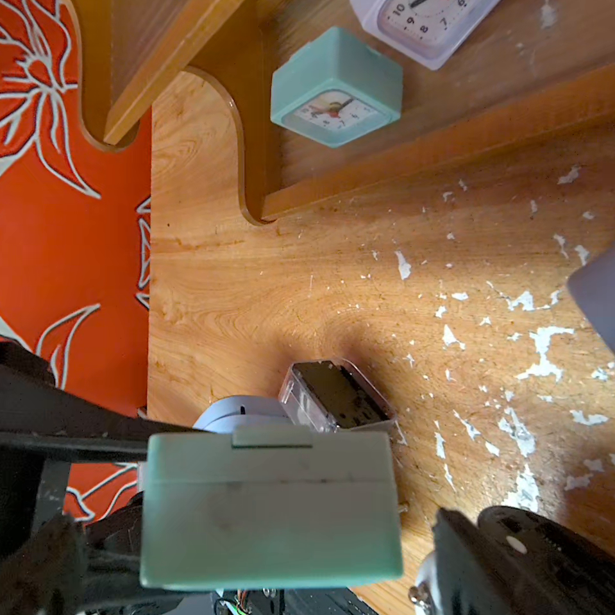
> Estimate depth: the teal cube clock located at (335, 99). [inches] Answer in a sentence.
The camera sees the teal cube clock located at (335, 99) at a depth of 9.8 in.
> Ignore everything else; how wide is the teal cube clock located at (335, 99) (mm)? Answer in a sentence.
Width-wise, the teal cube clock located at (335, 99) comes in at 74 mm.
